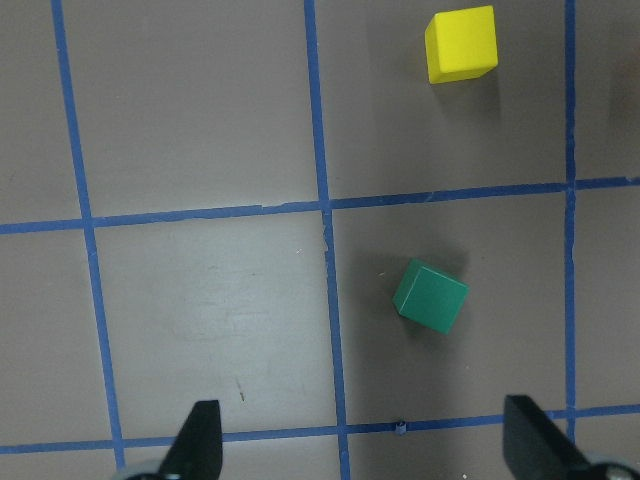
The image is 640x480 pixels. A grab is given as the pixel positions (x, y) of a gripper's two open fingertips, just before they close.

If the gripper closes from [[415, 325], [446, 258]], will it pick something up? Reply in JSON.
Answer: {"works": true}

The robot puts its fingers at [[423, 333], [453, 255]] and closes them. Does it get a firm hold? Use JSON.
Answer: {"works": true}

